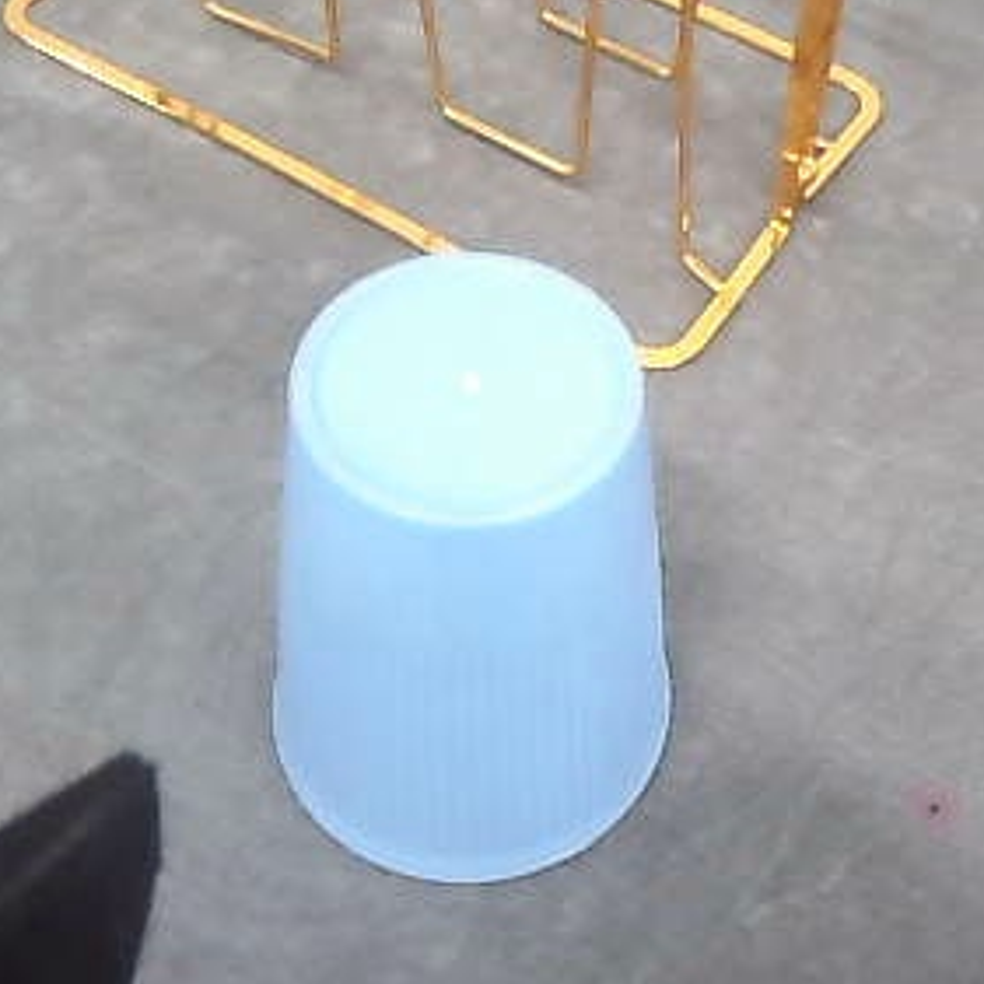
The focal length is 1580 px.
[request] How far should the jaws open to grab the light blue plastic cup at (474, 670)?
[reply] 66mm
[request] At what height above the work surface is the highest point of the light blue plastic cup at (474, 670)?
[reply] 108mm
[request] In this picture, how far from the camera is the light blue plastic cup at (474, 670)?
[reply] 261mm
